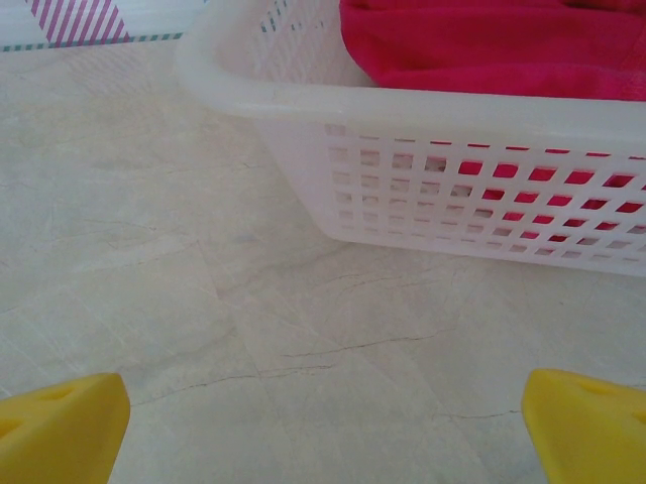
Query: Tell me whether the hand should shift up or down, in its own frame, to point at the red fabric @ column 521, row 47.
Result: up
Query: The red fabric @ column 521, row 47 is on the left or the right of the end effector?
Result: right
